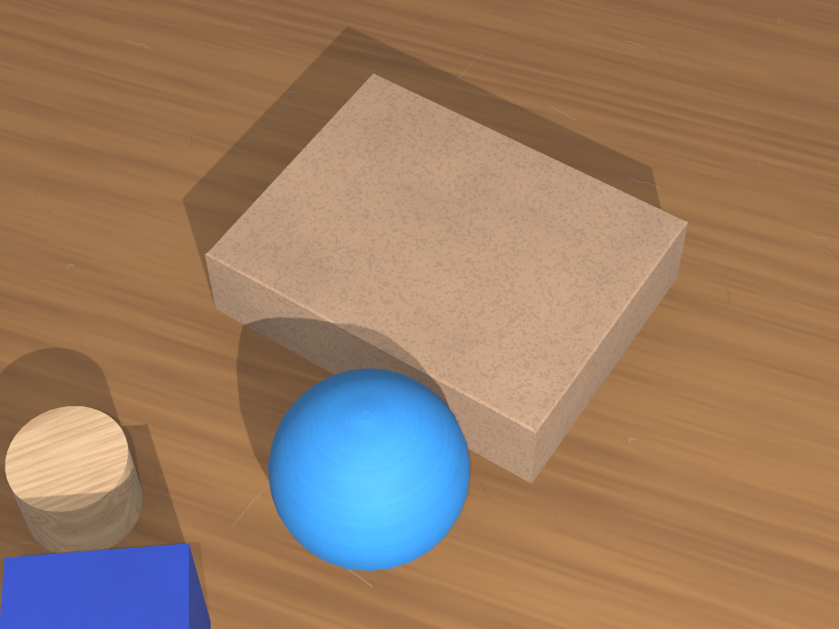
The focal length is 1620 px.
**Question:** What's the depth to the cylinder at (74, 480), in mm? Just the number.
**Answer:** 537

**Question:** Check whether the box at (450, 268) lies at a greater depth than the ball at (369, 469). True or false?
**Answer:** true

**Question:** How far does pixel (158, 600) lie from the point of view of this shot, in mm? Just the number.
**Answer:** 484

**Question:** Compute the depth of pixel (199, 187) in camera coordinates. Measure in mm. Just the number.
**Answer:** 652

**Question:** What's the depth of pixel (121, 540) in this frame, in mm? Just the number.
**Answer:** 559

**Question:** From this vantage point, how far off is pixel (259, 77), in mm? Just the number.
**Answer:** 687

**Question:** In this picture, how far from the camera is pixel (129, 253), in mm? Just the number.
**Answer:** 633

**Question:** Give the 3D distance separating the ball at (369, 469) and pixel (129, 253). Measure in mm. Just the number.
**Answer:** 178

